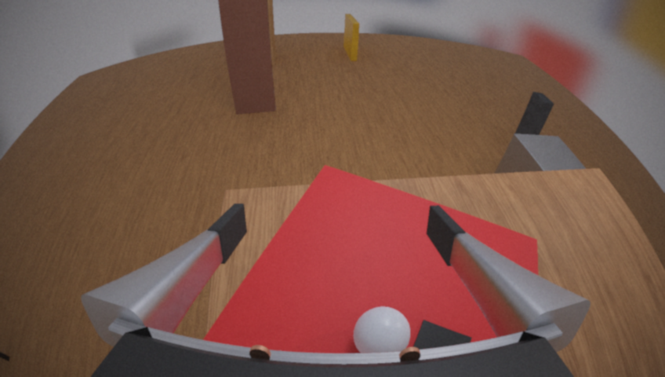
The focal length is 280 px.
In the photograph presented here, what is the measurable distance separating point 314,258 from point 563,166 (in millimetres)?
1509

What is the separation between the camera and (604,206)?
0.409 meters

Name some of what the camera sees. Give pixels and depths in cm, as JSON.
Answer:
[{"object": "ball", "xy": [381, 331], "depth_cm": 22.7}]

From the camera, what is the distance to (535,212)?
399mm

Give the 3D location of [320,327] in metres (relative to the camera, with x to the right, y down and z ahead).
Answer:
(-0.013, 0.152, 0.280)

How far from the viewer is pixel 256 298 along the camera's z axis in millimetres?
300

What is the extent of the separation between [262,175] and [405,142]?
1.051 meters

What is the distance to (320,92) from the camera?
2.485 metres

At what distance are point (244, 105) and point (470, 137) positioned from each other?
189.4 cm

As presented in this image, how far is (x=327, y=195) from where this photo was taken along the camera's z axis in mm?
414

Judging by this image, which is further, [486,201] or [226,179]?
[226,179]

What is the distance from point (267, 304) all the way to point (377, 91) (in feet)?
8.314

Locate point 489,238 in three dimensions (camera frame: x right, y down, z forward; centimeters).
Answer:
(23.3, 7.4, 36.4)

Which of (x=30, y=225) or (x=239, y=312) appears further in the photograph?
(x=30, y=225)

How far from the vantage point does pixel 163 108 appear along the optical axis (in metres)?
2.322

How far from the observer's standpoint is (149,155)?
183.6 centimetres

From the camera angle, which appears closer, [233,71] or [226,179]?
[226,179]

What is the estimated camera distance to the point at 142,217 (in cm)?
143.5
